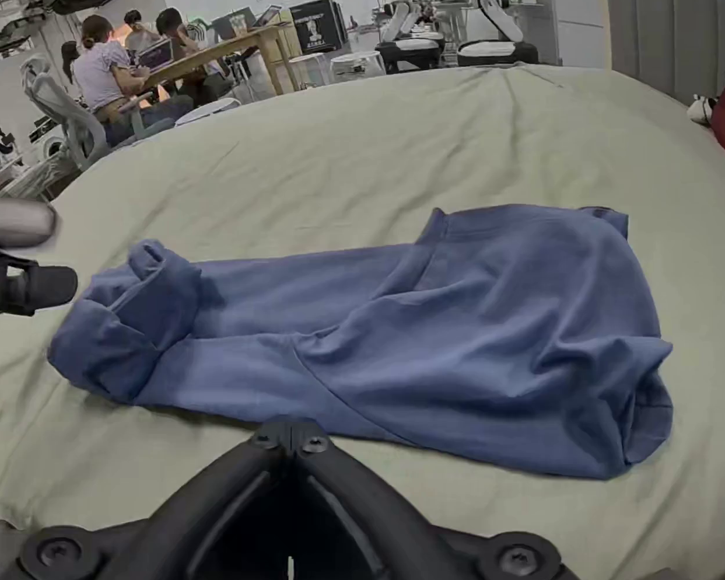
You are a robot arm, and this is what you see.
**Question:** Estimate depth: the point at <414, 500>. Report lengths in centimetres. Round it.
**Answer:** I'd say 14 centimetres.

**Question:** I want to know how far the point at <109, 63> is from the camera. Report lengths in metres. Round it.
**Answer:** Estimated at 1.10 metres.

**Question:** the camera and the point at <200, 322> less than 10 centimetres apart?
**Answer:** No.

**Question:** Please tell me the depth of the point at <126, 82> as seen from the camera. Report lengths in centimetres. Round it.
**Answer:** Somewhere near 122 centimetres.

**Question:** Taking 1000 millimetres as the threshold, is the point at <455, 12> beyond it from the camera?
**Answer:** Yes.

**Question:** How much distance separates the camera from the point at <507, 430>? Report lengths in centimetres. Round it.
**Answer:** 15 centimetres or so.

